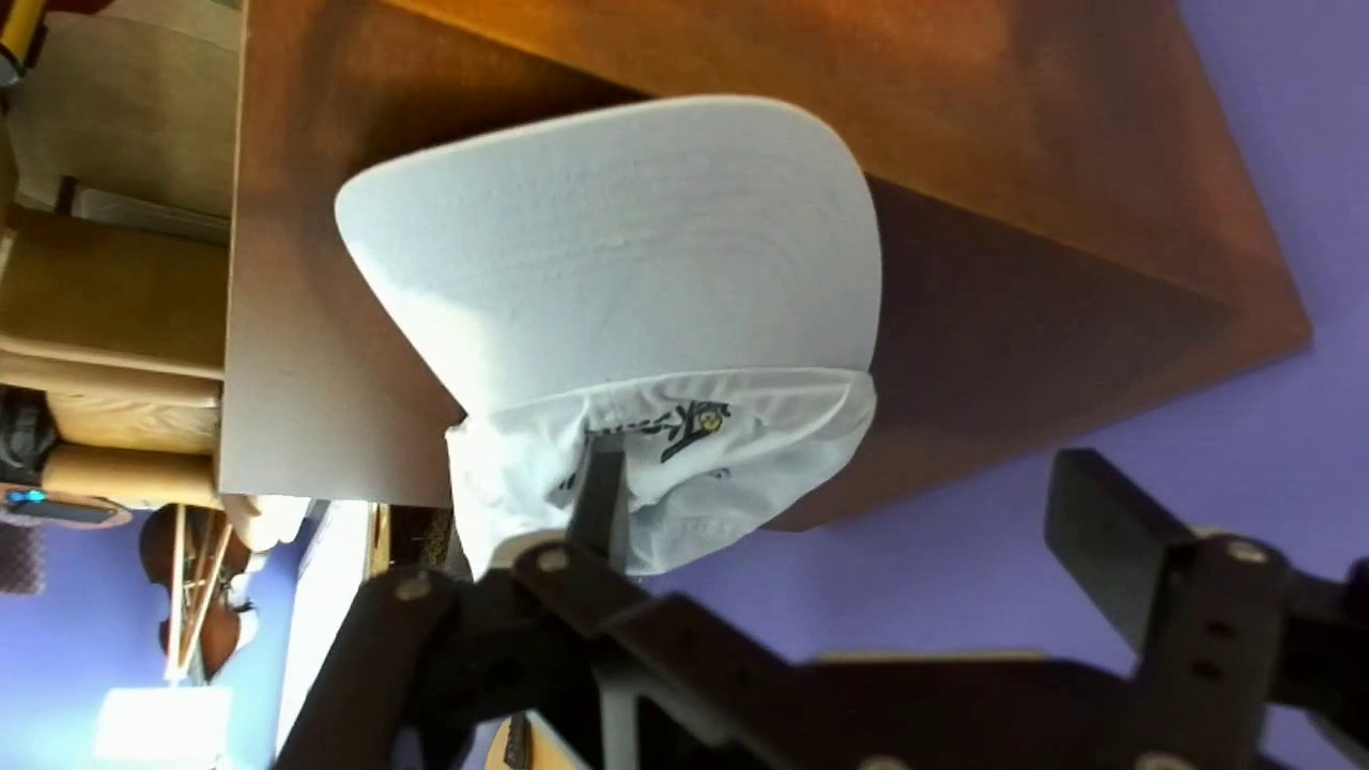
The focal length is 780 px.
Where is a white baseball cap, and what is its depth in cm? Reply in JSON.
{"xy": [615, 255], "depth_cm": 18.7}
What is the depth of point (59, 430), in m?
2.878
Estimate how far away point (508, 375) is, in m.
0.215
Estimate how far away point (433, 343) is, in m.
0.217
